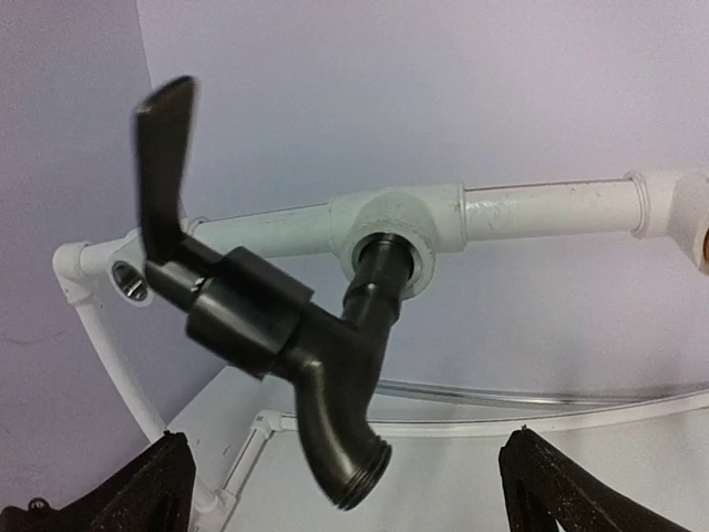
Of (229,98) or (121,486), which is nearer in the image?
(121,486)

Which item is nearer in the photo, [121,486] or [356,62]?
[121,486]

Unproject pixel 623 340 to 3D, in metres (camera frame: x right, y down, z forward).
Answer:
(0.408, 0.109, 0.454)

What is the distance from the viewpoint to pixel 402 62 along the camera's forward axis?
1.393 feet

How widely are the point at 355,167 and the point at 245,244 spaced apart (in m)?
0.350

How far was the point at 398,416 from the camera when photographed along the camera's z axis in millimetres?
556

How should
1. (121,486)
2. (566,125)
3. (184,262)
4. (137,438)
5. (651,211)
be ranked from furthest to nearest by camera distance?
(137,438)
(566,125)
(651,211)
(184,262)
(121,486)

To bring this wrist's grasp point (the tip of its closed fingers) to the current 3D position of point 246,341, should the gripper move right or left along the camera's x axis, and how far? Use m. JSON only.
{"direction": "left", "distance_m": 0.026}

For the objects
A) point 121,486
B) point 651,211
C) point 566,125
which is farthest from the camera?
point 566,125

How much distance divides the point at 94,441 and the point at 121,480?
24.07 inches

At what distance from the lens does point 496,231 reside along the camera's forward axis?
0.508 ft

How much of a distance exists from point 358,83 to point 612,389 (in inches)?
23.58

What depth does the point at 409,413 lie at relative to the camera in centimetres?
55.5

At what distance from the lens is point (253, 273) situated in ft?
0.305

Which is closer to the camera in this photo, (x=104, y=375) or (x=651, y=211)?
(x=651, y=211)

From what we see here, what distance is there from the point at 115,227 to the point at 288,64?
378 mm

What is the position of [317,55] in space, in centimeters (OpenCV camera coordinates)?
(-3.9, -28.4, 46.1)

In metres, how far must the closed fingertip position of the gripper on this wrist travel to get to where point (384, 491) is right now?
0.414

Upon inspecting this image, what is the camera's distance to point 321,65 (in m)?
0.465

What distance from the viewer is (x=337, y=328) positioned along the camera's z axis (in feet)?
0.318

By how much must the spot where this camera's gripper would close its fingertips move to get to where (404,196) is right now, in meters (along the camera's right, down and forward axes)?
(0.022, -0.081, 0.064)

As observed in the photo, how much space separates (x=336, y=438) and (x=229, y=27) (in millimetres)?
598

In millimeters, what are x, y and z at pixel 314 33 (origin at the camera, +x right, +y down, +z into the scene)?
(-43, -313, 447)

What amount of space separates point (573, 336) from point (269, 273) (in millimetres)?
535

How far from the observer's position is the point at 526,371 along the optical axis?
542 millimetres

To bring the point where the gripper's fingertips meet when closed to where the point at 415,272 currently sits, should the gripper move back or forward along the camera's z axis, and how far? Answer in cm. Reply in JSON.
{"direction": "forward", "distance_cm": 4.9}

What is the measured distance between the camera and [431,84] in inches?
16.68
